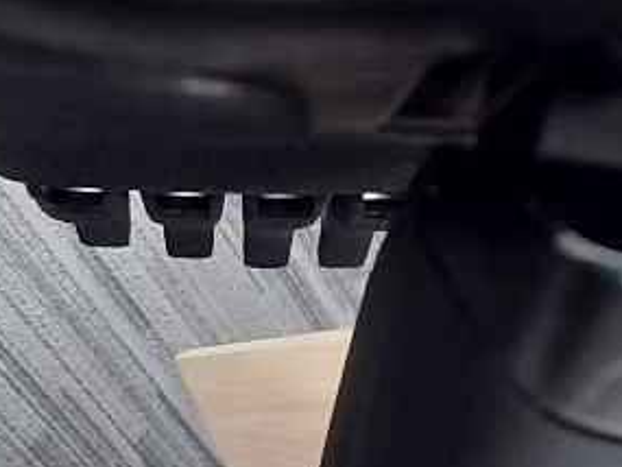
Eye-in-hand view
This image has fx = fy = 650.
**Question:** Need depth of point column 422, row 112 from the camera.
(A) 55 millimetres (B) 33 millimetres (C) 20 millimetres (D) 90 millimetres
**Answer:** (A) 55 millimetres

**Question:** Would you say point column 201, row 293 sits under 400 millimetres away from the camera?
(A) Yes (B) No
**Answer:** (B) No

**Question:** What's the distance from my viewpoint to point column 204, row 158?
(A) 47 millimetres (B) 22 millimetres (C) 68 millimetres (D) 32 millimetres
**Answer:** (C) 68 millimetres

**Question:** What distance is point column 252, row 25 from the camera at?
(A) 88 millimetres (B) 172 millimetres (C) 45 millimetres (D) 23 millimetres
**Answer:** (C) 45 millimetres

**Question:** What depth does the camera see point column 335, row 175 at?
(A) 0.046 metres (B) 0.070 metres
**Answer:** (B) 0.070 metres

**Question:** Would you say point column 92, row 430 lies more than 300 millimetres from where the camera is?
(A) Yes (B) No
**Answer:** (A) Yes

